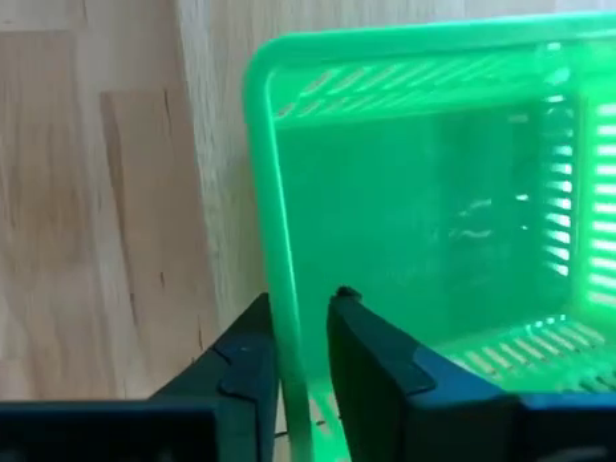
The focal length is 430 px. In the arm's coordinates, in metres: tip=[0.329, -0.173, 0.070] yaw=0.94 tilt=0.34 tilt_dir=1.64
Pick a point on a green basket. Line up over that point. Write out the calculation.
Green basket: at (467, 142)
Spot straight below the gripper: (242, 254)
Error right in the image ~ 0.101 m
Error up in the image ~ 0.049 m
Image right, in the arm's axes = (cos(yaw), sin(yaw)) = (cos(0.94), sin(0.94)) = (0.590, 0.808)
Image up, in the arm's axes = (-sin(yaw), cos(yaw)) = (-0.808, 0.590)
Move = error right * image right + error up * image up = 0.101 * (0.590, 0.808) + 0.049 * (-0.808, 0.590) = (0.020, 0.111) m
Target = tip + move = (0.329, -0.173) + (0.020, 0.111) = (0.349, -0.062) m
Distance to move = sqrt(0.020**2 + 0.111**2) = 0.113 m
Lined up before the move (within 0.02 m)? 0.113 >= 0.02, so no
